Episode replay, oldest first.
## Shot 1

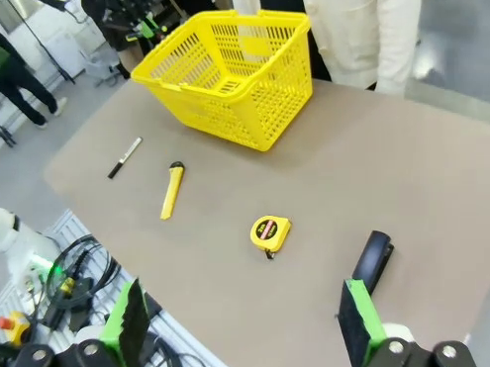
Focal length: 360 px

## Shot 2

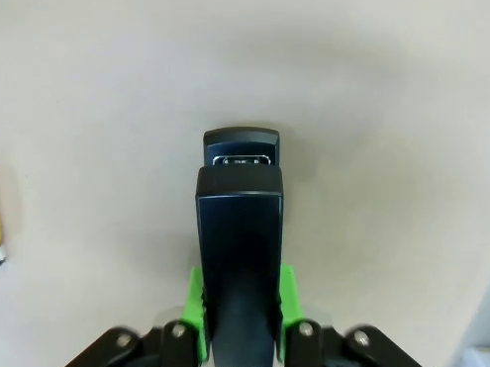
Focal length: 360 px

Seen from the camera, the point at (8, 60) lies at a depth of 8 in.
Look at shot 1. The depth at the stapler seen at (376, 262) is 18 in.
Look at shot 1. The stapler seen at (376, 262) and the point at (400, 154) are 9 in apart.
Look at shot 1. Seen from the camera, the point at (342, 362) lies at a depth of 18 in.
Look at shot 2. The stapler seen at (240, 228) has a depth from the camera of 5 in.
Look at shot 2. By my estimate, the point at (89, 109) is 8 in from the camera.
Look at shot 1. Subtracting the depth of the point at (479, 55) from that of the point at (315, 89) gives -37 in.
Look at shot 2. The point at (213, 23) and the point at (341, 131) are 3 in apart.
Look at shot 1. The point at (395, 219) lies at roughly 21 in from the camera.
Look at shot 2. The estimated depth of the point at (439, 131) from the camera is 7 in.
